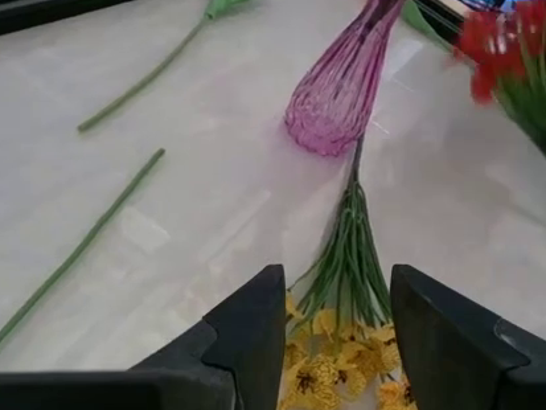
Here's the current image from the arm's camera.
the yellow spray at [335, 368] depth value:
204 mm
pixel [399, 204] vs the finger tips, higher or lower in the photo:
higher
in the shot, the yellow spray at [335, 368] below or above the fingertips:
below
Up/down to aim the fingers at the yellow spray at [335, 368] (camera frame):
down
